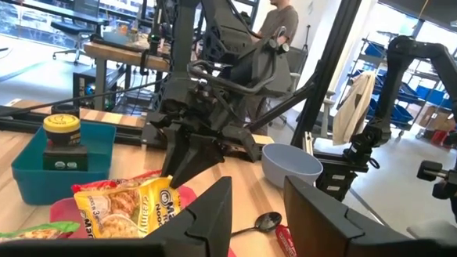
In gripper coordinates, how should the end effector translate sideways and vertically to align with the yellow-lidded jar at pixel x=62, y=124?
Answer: 0.298 metres left, 0.054 metres down
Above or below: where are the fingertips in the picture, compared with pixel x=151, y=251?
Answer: Above
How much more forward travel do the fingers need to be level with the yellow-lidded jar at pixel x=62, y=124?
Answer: ~0.297 metres
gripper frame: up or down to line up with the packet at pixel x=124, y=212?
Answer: Down
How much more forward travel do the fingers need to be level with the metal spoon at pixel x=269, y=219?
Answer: ~0.294 metres
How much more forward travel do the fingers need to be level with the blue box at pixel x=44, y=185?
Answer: ~0.226 metres
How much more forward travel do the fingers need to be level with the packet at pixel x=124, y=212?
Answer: ~0.162 metres
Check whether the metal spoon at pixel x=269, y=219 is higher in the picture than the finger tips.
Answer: No
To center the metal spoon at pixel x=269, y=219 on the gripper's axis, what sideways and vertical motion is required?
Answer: 0.046 metres right, 0.235 metres down
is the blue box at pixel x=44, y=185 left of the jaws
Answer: Yes
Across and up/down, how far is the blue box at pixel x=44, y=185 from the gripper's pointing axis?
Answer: 0.294 metres left, 0.127 metres down
